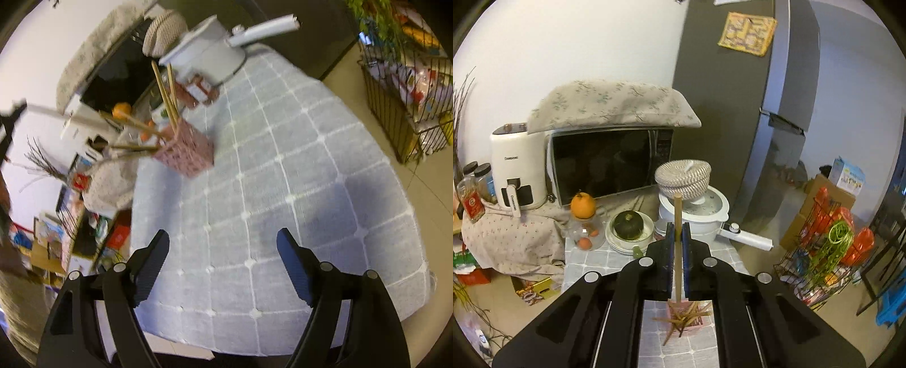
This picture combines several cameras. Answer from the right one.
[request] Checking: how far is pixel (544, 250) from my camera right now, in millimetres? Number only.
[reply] 495
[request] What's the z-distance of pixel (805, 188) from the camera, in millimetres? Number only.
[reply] 2114
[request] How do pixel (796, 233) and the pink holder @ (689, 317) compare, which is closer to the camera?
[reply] pink holder @ (689, 317)
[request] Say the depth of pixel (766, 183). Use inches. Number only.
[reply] 28
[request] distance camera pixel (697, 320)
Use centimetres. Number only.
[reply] 31
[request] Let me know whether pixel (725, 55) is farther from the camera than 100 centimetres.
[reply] No.
